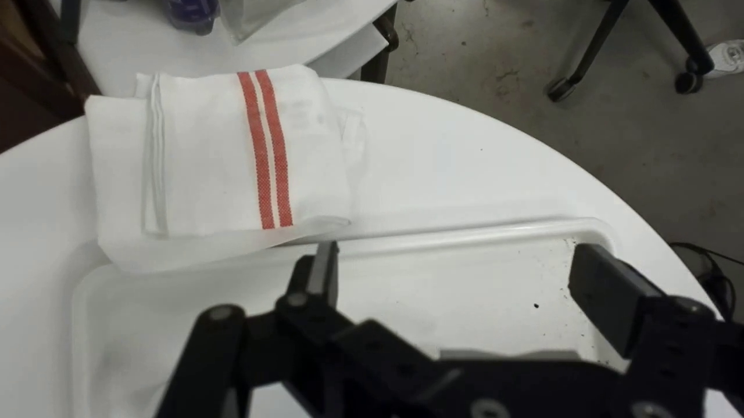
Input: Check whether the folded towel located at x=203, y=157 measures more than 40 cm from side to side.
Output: No
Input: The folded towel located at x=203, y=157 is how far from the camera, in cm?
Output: 32.5
